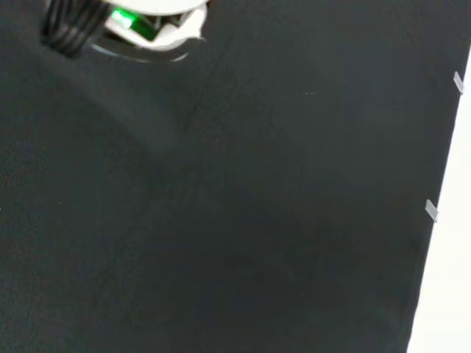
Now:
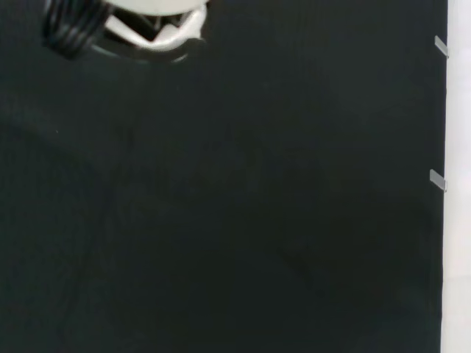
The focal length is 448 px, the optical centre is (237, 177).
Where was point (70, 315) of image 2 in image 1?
[107, 286]
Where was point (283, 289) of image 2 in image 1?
[287, 290]
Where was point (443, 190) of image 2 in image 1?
[434, 221]
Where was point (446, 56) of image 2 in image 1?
[460, 93]
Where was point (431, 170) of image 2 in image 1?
[427, 200]
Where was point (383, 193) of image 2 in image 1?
[384, 214]
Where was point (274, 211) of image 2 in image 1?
[292, 216]
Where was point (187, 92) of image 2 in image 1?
[239, 89]
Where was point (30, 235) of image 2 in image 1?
[85, 205]
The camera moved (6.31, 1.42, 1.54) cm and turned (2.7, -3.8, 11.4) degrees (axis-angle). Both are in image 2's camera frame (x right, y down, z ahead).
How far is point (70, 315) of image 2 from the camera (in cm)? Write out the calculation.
In image 1: (107, 286)
Lens distortion: small
With the camera's turn undone = (107, 286) rotated by (-2.7, 3.8, -11.4) degrees = (163, 327)
Shift in x = 163 − 70 = 93 px
Pixels from centre = 163 − 237 = -74 px
Depth = (focal length × move right − pixels from centre × move ahead) ÷ shift = (448 × 6.31 − (-74) × 1.54) ÷ 93 = (2826.88 − (-113.96)) ÷ 93 = 2940.84 ÷ 93 = 31.6 cm
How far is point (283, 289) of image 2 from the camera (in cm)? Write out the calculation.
In image 1: (287, 290)
Lens distortion: small
With the camera's turn undone = (287, 290) rotated by (-2.7, 3.8, -11.4) degrees = (342, 299)
Shift in x = 342 − 283 = 59 px
Pixels from centre = 342 − 237 = 105 px
Depth = (focal length × move right − pixels from centre × move ahead) ÷ shift = (448 × 6.31 − 105 × 1.54) ÷ 59 = (2826.88 − 161.7) ÷ 59 = 2665.18 ÷ 59 = 45.2 cm
